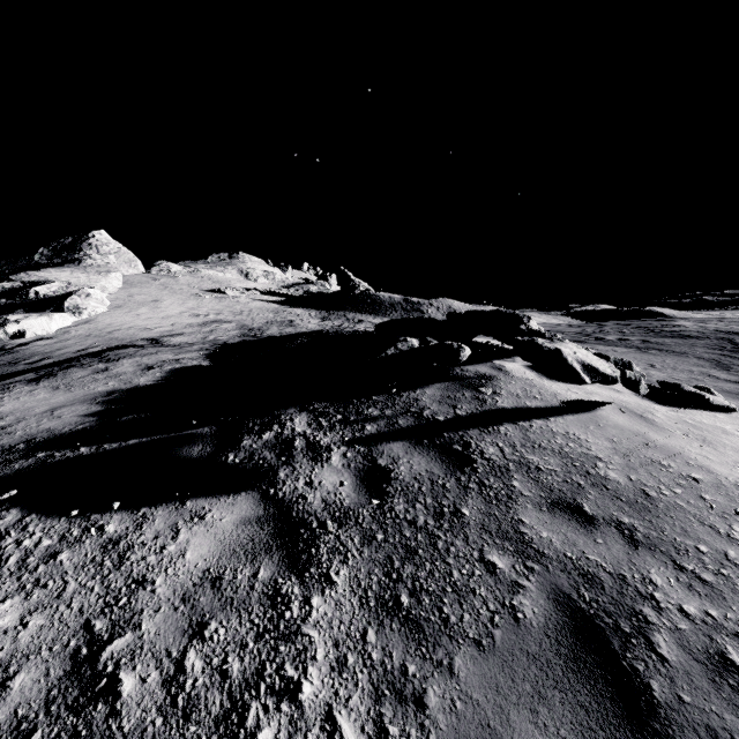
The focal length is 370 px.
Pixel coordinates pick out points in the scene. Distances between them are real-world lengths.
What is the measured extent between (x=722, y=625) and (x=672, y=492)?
4.79ft

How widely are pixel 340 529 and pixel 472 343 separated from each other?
6.73 meters

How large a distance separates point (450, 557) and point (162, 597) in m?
2.26

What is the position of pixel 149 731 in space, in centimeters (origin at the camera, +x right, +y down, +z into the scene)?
(-119, 195, 199)

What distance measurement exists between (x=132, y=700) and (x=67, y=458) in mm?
3012

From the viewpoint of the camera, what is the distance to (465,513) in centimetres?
364

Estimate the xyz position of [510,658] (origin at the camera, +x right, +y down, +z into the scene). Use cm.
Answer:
(94, 191, 245)

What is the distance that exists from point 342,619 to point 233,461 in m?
2.18

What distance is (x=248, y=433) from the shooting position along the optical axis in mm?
4785

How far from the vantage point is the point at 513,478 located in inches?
161

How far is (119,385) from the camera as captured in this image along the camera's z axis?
7.78 meters

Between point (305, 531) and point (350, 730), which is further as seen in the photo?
point (305, 531)

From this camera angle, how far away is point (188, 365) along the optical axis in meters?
9.64

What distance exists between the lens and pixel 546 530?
340cm

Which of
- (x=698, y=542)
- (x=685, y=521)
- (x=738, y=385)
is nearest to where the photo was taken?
(x=698, y=542)

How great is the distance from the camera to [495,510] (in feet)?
12.0

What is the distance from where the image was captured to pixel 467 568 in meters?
3.08

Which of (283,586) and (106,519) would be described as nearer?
(283,586)

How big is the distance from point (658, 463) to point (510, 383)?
8.40ft

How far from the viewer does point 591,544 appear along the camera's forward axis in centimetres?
324

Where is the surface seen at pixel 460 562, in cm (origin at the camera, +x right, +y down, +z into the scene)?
(77, 164, 313)

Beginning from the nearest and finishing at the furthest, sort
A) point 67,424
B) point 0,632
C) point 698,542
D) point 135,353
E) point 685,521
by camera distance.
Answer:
point 0,632 < point 698,542 < point 685,521 < point 67,424 < point 135,353

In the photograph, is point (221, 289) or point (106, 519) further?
point (221, 289)
